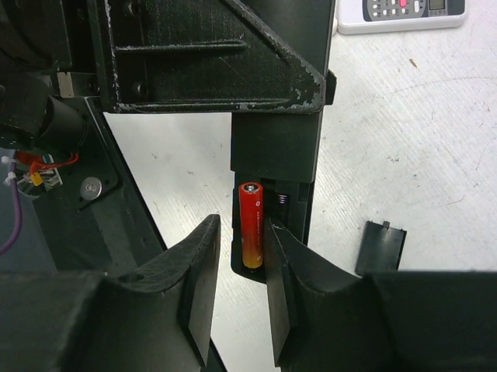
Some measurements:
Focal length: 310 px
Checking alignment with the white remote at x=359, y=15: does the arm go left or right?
right
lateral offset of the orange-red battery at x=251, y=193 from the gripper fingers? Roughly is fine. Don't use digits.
five millimetres to the right
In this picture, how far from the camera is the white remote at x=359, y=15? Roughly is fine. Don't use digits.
three hundred forty-one millimetres
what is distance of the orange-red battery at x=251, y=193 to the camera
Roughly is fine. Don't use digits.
one hundred twenty-nine millimetres
